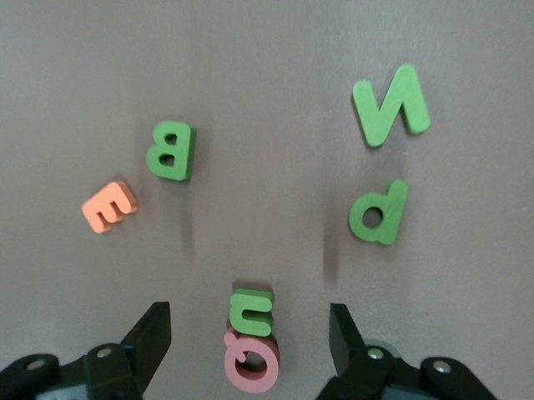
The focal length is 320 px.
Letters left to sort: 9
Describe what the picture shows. Several colourful toy letters are scattered on a plain grey surface, with the two black jaws of a gripper at the bottom edge.
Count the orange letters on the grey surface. There is one orange letter.
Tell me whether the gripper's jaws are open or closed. Open
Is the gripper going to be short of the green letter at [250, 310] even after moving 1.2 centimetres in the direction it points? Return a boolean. true
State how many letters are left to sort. 9 letters
